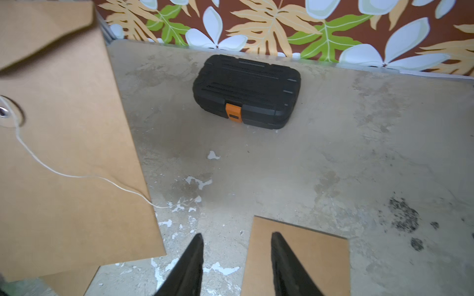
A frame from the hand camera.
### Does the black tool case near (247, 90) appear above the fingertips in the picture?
Yes.

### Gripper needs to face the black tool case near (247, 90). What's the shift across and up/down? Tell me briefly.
Move 2.4 centimeters right and 2.5 centimeters up.

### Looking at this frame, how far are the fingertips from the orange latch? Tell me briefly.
That's about 31.7 centimeters.

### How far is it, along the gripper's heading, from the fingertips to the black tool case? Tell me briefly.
The black tool case is 33.8 centimeters ahead.

